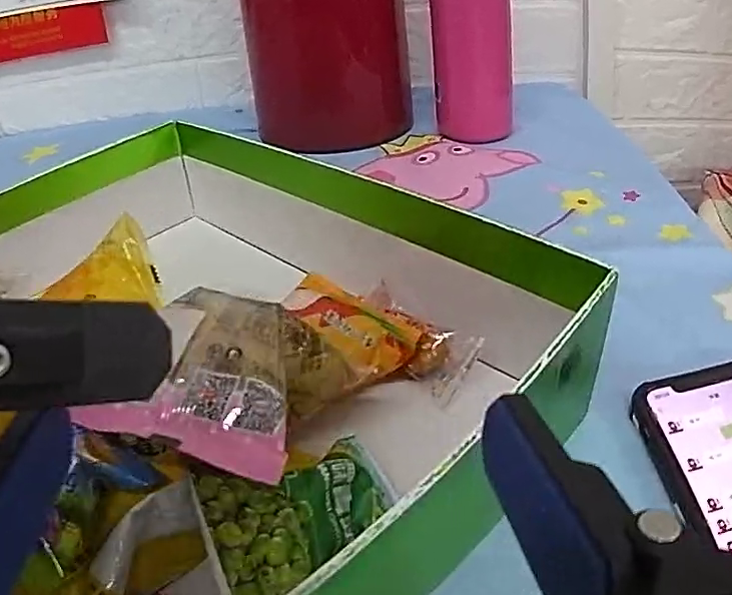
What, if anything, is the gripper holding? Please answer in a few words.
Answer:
Nothing at all
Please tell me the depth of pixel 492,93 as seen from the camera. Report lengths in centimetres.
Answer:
44.0 cm.
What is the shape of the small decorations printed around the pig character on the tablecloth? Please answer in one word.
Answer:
Star
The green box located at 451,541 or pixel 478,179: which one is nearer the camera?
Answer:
The green box located at 451,541.
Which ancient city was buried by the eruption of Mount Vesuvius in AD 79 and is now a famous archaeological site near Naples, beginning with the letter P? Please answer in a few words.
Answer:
The city of Pompeii
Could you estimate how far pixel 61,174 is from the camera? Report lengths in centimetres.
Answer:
30.5 cm.
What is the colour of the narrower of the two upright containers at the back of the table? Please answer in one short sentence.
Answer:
The narrower container is pink.
